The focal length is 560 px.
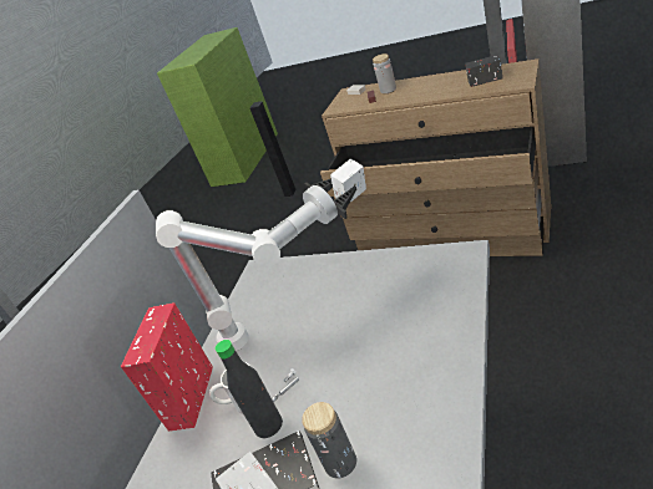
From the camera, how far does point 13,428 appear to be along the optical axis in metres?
1.159

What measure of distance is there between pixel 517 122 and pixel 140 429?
1599mm

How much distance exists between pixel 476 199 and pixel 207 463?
1.422 meters

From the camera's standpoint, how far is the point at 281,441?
1056 millimetres

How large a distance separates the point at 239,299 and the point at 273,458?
53.1 centimetres

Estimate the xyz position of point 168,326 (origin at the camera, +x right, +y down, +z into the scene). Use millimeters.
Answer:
(-321, 167, 1148)

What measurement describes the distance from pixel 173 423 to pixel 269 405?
238mm

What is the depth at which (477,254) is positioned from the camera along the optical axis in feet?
4.399

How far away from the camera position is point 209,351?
53.12 inches

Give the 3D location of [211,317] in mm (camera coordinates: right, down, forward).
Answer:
(-258, 165, 1259)

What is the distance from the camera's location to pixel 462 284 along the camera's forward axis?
1.273 meters

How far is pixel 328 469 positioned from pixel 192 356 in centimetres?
41.4

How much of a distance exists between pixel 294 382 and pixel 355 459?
0.804 ft

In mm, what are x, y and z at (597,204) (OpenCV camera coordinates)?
(1184, -174, 2400)

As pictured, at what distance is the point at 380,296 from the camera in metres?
1.323

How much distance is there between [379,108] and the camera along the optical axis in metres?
2.176

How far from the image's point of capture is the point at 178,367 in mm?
1154

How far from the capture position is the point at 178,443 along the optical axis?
1150 mm
